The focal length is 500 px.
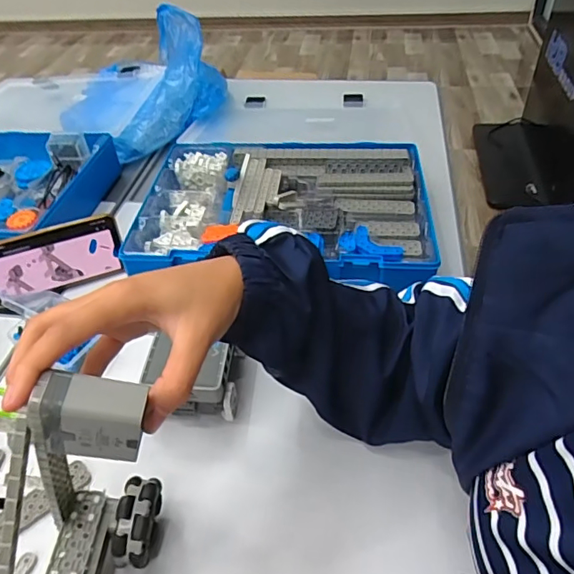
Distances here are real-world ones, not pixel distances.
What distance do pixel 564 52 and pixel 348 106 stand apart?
1043mm

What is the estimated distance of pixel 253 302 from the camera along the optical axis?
0.33m

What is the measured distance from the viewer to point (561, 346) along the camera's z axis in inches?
9.32

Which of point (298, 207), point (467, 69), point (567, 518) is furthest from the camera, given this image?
point (467, 69)

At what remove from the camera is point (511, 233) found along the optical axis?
0.828 ft

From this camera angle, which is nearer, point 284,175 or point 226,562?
point 226,562

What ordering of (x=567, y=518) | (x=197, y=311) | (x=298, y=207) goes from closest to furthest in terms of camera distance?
(x=567, y=518) < (x=197, y=311) < (x=298, y=207)

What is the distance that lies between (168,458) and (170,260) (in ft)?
0.70

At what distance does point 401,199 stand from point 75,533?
49.9 cm

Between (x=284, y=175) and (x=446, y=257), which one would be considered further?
(x=446, y=257)

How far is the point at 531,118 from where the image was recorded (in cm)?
205.2

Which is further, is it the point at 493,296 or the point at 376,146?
the point at 376,146

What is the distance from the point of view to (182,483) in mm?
446

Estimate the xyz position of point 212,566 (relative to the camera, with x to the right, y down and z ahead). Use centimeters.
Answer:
(-5.9, 21.7, 39.8)

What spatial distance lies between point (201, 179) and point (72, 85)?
540 millimetres

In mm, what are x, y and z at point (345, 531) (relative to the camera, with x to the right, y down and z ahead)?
(47, 197, 415)

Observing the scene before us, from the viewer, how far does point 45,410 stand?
25.4 cm

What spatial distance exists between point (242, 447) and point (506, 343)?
288mm

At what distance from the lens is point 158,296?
0.30m

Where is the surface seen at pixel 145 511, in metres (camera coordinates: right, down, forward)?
(-0.104, 0.164, 0.373)

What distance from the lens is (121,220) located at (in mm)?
765

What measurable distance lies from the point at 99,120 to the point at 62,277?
0.40 metres

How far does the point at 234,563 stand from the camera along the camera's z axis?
400 millimetres
